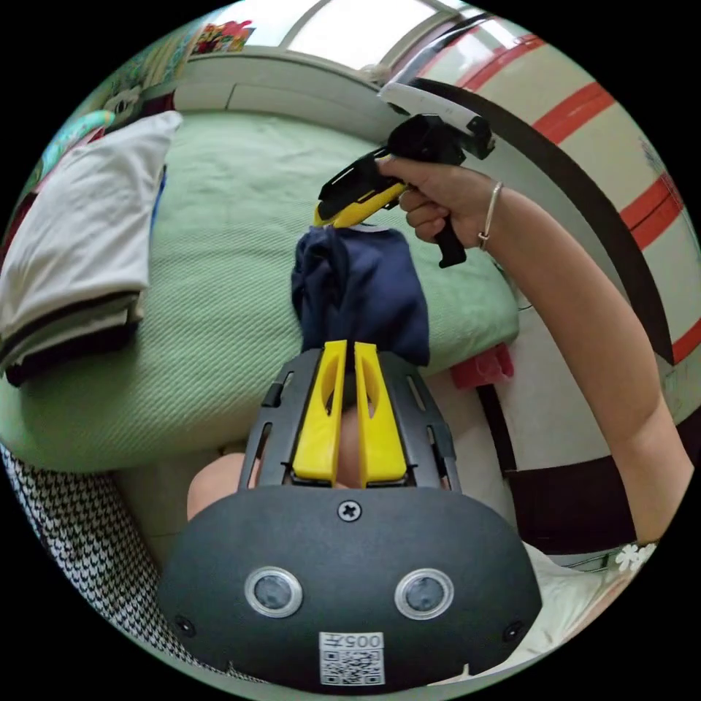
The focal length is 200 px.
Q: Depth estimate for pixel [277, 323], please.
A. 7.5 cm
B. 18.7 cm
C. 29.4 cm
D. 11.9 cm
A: C
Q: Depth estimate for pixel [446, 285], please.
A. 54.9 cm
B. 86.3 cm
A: A
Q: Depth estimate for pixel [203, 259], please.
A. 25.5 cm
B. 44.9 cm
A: A
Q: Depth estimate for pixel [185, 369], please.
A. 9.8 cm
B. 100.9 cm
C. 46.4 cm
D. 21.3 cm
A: D
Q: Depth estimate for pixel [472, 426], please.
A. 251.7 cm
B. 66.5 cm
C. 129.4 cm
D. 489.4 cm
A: C
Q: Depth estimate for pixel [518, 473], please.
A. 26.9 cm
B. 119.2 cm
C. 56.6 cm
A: B
